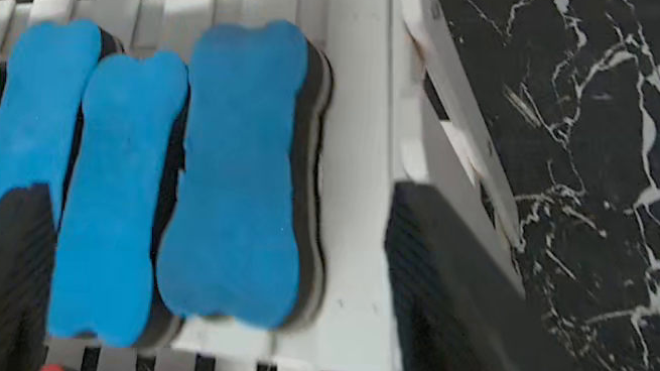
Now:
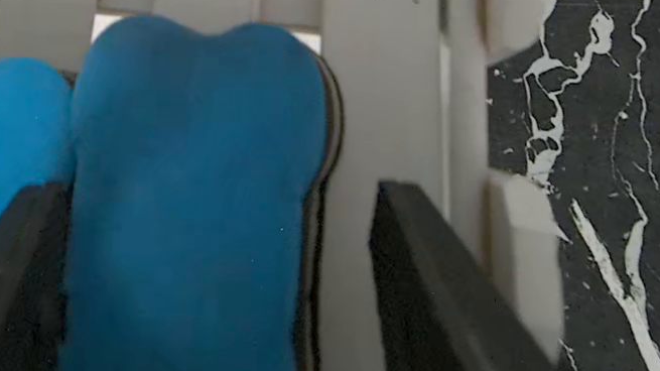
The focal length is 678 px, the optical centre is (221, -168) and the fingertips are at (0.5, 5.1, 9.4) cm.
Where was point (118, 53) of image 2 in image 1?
[208, 41]
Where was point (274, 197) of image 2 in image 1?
[281, 95]
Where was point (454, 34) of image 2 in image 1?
[394, 33]
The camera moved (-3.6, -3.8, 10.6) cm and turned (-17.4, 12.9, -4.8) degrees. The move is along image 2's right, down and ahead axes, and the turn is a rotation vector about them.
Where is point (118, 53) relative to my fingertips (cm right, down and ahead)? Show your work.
Match in image 1: (208, 41)
Lens distortion: small
Corrected for the turn = (208, 41) rotated by (17.4, -12.9, 4.8) degrees = (46, -177)
Parallax in y = -177 - 53 = -230 px
Pixels from centre = -177 - (-168) = -9 px
Depth = (focal length * move down - pixels from centre * move ahead) / parallax = (678 * (-3.8) - (-9) * 10.6) / (-230) = (-2576.4 - (-95.4)) / (-230) = -2481 / (-230) = 10.8 cm
Right of the camera: about -1.6 cm
Down from the camera: about 3.3 cm
Offset = (right, down, depth) - fingertips = (-1.6, 3.3, 10.8) - (0.5, 5.1, 9.4) = (-2.1, -1.8, 1.4) cm
If I closed now, would that point be between the fingertips? no
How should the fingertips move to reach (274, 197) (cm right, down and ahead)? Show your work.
Match in image 1: (281, 95)
Lens distortion: small
Corrected for the turn = (281, 95) rotated by (17.4, -12.9, 4.8) degrees = (115, -125)
Parallax in y = -125 - 197 = -322 px
Pixels from centre = -125 - (-168) = 43 px
Depth = (focal length * move down - pixels from centre * move ahead) / parallax = (678 * (-3.8) - 43 * 10.6) / (-322) = (-2576.4 - 455.8) / (-322) = -3032.2 / (-322) = 9.4 cm
Right of the camera: about 0.7 cm
Down from the camera: about 4.7 cm
Offset = (right, down, depth) - fingertips = (0.7, 4.7, 9.4) - (0.5, 5.1, 9.4) = (0.2, -0.4, 0.0) cm
If I closed now, would that point be between the fingertips? yes
